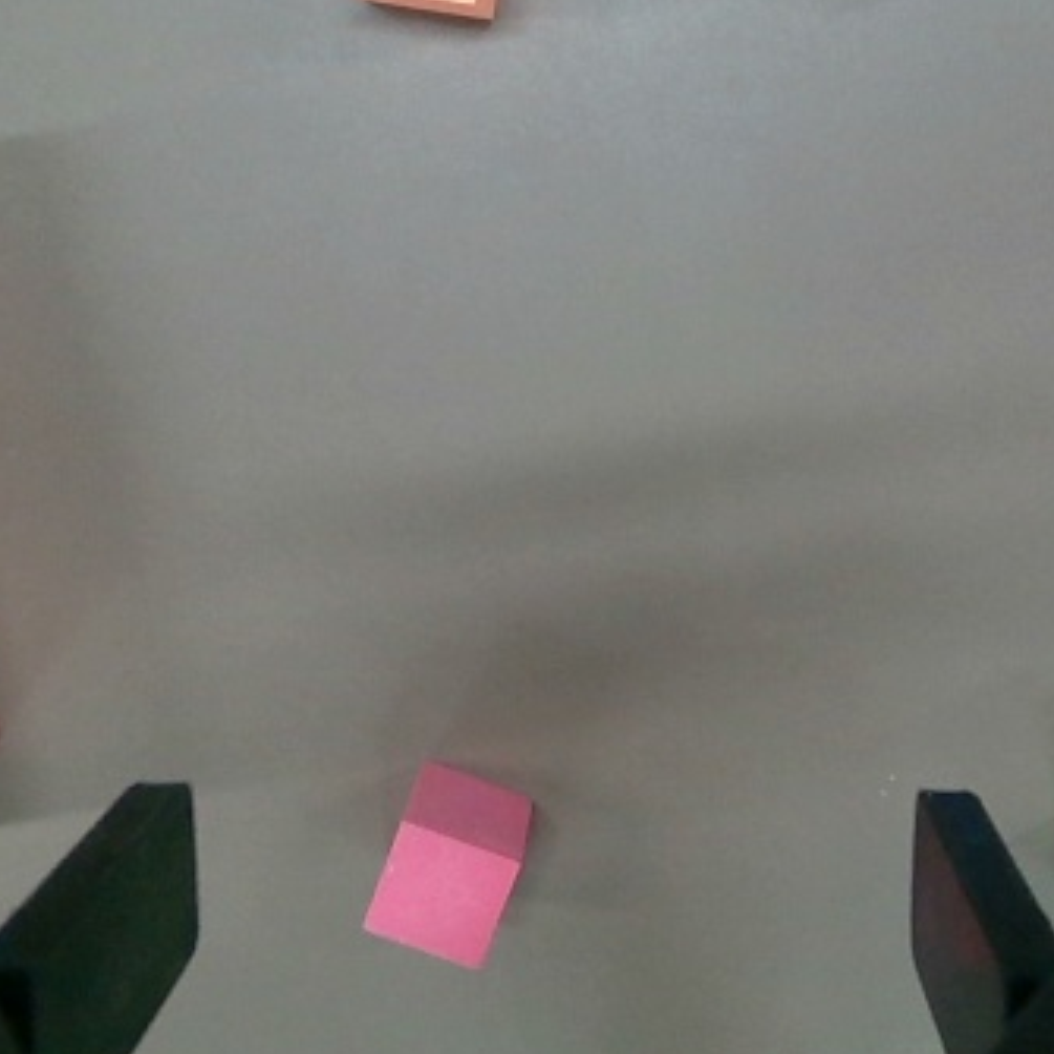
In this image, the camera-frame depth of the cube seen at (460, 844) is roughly 56.2 centimeters.
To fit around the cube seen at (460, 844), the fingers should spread 5.7 centimeters.
